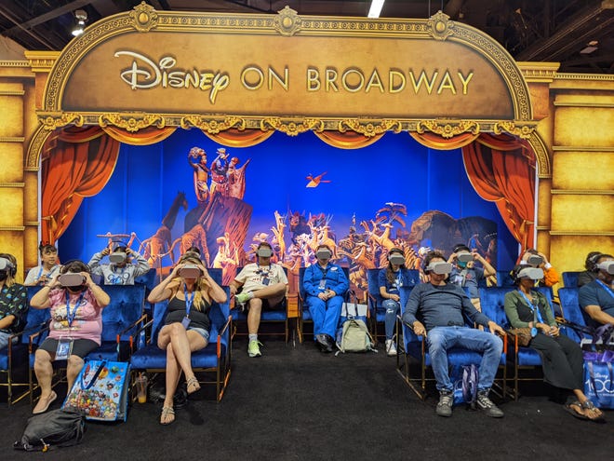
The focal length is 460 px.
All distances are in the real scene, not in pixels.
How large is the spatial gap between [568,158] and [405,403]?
5.14 metres

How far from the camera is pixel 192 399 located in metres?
4.23

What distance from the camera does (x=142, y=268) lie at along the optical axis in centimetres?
582

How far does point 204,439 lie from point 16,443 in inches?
52.2

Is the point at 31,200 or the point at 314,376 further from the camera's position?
the point at 31,200

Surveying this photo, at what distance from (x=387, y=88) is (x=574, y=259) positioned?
12.9 feet

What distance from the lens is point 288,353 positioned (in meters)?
5.69

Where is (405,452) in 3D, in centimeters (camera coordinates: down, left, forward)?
(158, -70, 330)

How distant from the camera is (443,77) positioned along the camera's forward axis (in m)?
6.73

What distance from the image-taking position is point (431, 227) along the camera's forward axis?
27.4ft

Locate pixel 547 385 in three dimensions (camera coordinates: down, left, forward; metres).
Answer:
(1.53, -2.39, 4.59)

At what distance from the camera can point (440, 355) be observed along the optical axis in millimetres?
4027

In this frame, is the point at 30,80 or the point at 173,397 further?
the point at 30,80

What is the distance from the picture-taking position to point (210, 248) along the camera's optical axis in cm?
824

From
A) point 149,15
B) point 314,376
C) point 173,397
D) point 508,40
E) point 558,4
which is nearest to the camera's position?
point 173,397

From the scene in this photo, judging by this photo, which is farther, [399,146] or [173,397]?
[399,146]

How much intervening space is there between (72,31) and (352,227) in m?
5.60

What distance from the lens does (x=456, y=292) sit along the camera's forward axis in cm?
454

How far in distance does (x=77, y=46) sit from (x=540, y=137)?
6900 mm

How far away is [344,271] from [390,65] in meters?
3.04

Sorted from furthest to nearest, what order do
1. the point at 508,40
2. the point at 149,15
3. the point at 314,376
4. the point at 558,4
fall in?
the point at 508,40, the point at 558,4, the point at 149,15, the point at 314,376

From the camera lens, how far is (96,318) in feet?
13.9

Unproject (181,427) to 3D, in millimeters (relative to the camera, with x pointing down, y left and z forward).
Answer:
(1559, 994, 3676)
